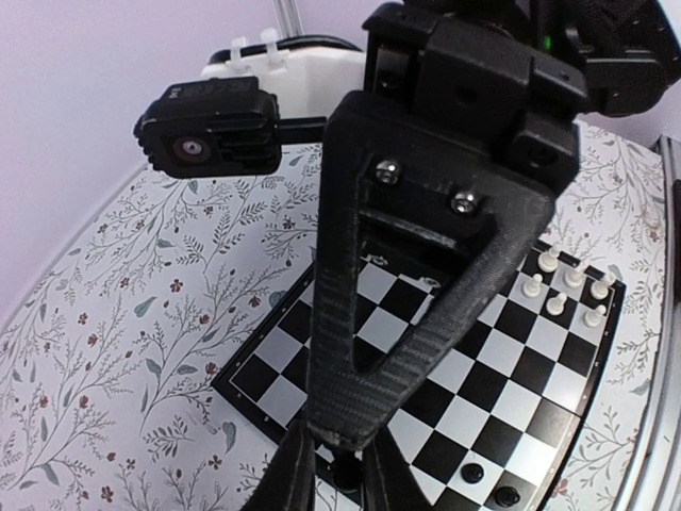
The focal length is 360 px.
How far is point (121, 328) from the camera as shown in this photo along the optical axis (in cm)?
34.9

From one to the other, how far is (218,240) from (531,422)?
359 mm

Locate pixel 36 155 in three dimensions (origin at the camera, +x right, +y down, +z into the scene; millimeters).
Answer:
(-421, -132, 375)

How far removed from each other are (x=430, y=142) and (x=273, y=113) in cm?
5.9

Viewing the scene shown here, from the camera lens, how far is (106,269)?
0.403 meters

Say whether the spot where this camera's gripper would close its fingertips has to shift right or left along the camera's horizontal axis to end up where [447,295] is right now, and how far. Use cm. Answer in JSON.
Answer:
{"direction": "right", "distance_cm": 2.5}

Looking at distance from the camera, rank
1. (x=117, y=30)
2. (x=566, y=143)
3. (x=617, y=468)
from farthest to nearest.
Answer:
(x=117, y=30)
(x=617, y=468)
(x=566, y=143)

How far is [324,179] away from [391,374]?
1.95 inches

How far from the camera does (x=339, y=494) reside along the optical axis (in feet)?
0.771

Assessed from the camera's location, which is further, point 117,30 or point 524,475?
point 117,30

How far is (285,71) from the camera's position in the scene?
118 millimetres

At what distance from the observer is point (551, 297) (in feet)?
0.923

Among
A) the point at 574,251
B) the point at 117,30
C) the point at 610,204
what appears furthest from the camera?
the point at 117,30

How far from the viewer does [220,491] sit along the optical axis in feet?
0.801

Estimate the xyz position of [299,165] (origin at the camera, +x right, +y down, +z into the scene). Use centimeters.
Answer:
(-4.8, -10.7, 45.0)

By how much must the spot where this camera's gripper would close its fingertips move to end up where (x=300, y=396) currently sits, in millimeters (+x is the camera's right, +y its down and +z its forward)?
(-30, 63, 176)

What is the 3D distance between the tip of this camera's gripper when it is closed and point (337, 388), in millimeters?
28

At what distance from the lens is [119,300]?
0.371 metres

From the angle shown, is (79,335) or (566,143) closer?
(566,143)

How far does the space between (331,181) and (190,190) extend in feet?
1.387

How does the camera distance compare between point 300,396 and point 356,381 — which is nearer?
point 356,381

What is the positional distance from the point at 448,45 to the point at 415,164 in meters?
0.031

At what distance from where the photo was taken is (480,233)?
0.298ft

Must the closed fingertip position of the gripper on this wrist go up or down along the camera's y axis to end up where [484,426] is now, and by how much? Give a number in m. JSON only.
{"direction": "down", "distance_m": 0.079}

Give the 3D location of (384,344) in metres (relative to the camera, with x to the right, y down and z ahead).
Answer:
(0.038, 0.076, 0.285)

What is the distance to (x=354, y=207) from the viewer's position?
0.087m

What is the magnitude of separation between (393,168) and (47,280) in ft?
1.798
